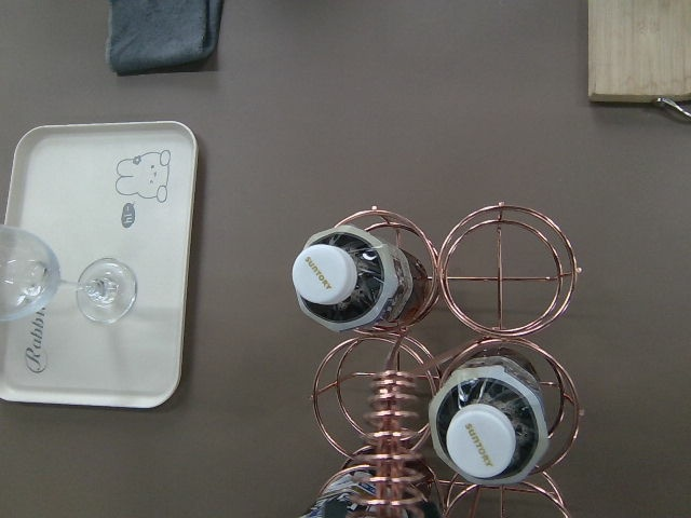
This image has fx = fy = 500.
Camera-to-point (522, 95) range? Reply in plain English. I'd estimate 0.516 m.
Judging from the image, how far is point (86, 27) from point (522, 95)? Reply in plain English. Roughly 0.514 m.
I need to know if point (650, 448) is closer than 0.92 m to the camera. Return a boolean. true
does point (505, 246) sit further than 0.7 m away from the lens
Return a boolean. false
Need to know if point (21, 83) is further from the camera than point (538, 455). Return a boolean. true
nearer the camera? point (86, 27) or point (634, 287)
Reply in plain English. Going with point (634, 287).
